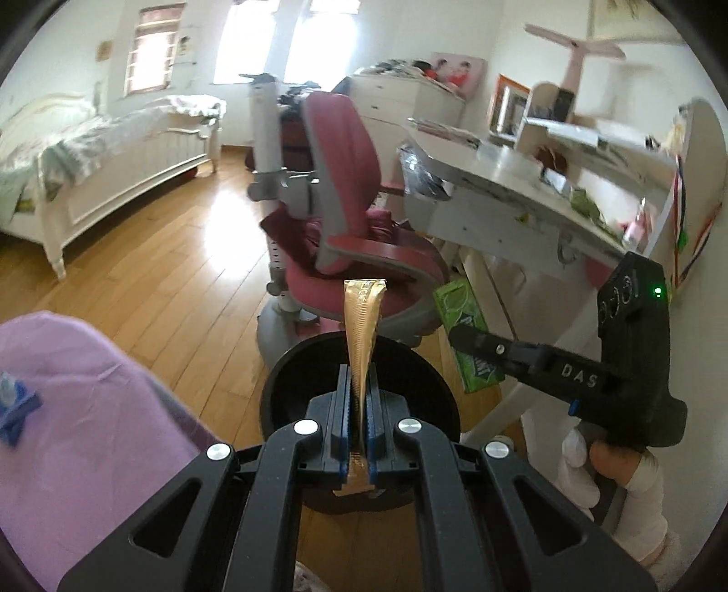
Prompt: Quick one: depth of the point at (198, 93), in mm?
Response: 2408

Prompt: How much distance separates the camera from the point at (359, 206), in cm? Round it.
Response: 48

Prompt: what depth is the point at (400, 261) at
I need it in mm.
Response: 455

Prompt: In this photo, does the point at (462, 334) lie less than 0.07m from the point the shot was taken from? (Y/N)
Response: N.

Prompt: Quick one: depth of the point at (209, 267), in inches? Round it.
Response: 48

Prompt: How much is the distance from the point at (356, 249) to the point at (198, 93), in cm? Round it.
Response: 387

